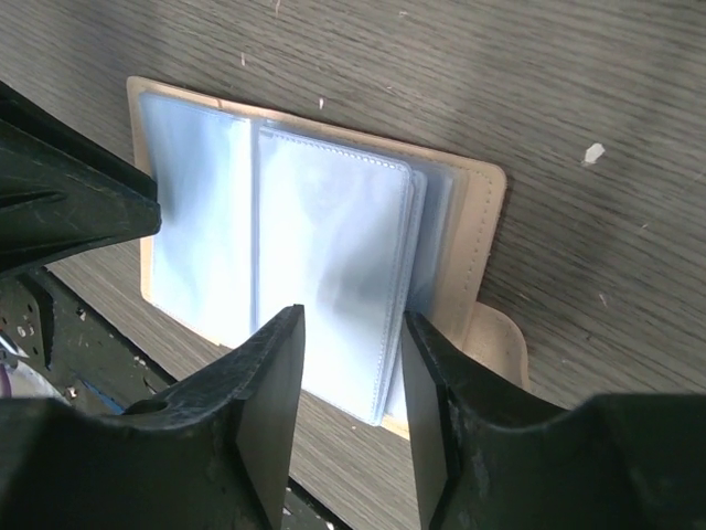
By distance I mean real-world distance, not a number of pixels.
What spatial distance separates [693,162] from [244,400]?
0.346ft

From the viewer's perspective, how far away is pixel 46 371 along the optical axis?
0.350m

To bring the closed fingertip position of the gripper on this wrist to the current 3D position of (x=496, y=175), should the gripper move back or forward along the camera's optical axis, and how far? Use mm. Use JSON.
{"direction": "back", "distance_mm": 24}

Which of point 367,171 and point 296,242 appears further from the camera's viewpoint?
point 296,242

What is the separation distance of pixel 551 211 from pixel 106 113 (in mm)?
193

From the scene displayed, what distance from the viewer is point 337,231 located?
0.155m

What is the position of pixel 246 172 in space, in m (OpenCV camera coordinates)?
(-0.037, -0.032, 0.169)

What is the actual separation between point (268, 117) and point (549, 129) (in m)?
0.091

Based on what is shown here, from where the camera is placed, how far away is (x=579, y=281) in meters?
0.124

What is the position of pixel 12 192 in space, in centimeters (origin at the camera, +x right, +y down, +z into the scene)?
(-11.4, -2.4, 15.9)

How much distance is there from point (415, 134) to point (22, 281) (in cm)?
29.7

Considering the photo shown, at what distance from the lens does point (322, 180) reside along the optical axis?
15.1 centimetres

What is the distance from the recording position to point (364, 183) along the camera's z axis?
14.3 cm

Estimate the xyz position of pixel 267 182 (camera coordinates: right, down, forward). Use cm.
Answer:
(-2.9, -2.8, 16.4)

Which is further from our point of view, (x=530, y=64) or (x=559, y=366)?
(x=559, y=366)

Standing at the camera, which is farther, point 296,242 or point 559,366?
point 296,242

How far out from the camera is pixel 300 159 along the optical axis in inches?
6.03

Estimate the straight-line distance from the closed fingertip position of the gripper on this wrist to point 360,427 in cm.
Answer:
6.4

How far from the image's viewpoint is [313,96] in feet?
0.495

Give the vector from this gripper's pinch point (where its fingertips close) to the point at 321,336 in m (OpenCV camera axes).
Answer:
(-0.010, 0.009, 0.025)

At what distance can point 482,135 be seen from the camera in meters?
0.126

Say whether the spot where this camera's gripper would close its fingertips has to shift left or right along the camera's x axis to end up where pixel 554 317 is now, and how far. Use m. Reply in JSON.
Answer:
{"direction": "right", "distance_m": 0.057}

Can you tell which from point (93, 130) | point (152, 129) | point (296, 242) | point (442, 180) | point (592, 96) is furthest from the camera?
point (93, 130)

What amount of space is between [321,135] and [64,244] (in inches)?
4.16

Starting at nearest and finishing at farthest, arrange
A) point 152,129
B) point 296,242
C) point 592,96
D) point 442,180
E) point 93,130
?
point 592,96 → point 442,180 → point 296,242 → point 152,129 → point 93,130

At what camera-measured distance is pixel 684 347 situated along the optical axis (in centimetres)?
11.6

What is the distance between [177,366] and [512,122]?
0.211 metres
